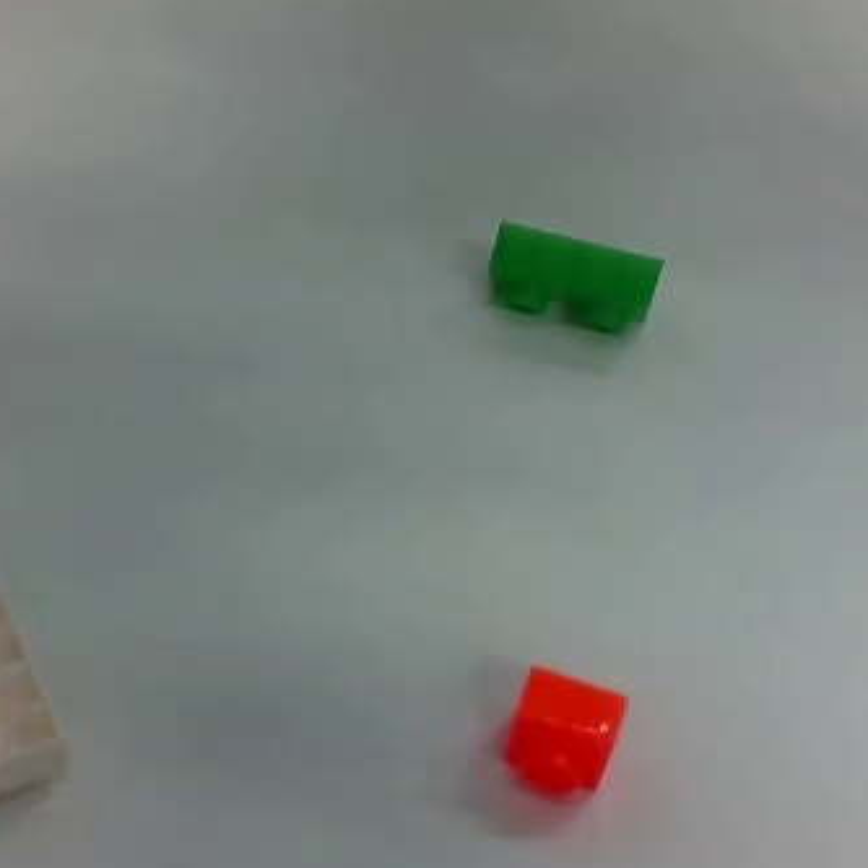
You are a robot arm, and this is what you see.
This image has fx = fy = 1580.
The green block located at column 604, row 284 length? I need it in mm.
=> My estimate is 31 mm.
